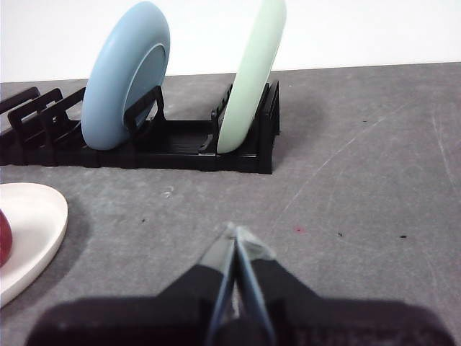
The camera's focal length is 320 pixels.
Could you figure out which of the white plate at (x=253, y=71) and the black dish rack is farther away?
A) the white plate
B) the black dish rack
B
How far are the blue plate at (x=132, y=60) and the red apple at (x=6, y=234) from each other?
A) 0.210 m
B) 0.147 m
A
